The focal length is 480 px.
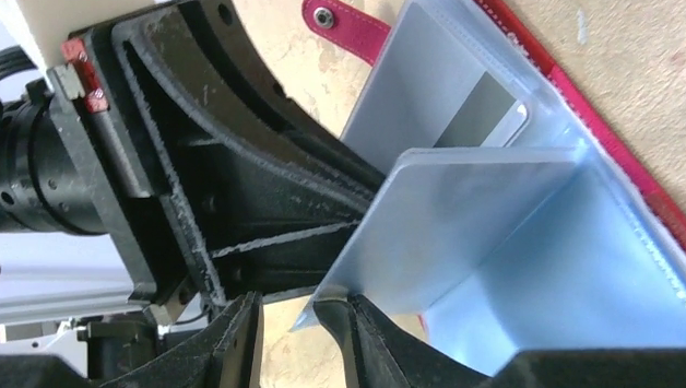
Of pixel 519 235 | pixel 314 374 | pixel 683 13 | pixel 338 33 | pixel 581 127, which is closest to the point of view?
pixel 683 13

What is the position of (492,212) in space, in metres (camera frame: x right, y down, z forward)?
(0.040, 0.005, 0.132)

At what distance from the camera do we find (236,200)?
0.160 meters

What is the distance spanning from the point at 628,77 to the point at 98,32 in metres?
0.134

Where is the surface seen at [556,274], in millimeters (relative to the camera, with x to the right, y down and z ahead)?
(60, 23, 138)

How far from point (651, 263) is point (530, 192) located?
0.103 ft

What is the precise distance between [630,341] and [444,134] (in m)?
0.079

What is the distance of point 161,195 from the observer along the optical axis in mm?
144

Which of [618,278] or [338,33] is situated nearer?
[618,278]

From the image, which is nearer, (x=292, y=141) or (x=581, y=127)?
(x=581, y=127)

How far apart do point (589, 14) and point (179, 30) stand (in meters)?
0.111

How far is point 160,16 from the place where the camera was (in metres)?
0.129

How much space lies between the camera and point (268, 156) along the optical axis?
0.462 feet

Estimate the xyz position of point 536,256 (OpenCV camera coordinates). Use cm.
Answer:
(5.7, 1.8, 14.3)

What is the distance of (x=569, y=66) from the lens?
0.430ft

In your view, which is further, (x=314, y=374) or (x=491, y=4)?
(x=314, y=374)

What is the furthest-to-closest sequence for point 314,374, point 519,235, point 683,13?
point 314,374
point 519,235
point 683,13

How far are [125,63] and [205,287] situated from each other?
0.080 m

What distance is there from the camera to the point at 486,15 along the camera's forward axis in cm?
15.2

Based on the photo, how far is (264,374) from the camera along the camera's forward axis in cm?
40.9

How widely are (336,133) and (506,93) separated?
5.17 inches

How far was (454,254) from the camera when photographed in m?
0.148

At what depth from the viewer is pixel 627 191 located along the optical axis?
0.119 metres
